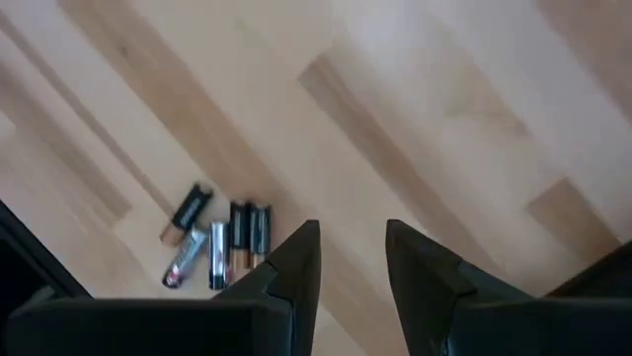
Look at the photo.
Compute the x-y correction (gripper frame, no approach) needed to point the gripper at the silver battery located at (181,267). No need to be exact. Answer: left: 0.11 m, down: 0.08 m
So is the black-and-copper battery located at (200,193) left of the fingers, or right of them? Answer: left
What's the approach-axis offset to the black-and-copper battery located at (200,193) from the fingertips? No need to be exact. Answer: about 0.10 m
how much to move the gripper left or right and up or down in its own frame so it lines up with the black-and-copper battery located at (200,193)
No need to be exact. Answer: left: 0.09 m, down: 0.03 m
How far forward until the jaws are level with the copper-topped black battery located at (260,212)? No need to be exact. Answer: about 0.10 m
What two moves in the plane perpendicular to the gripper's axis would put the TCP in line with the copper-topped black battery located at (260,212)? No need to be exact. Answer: left: 0.05 m, down: 0.04 m
